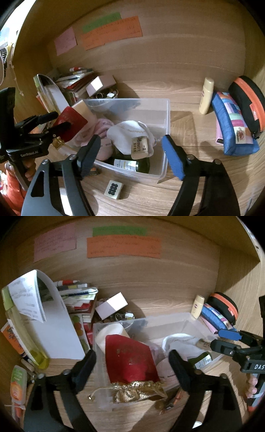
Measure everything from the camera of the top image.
Figure out whether the cream bottle near x=205, y=96 or the dark green bottle near x=132, y=165 is nearer the camera. Answer in JSON.
=> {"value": "dark green bottle"}
Is the pouch near x=77, y=121 or the cork near x=139, y=147 the nearer one? Answer in JSON.
=> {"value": "cork"}
depth from camera for the mahjong tile near x=113, y=189
(Unit: inches) Answer in JSON.
=> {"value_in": 5.3}
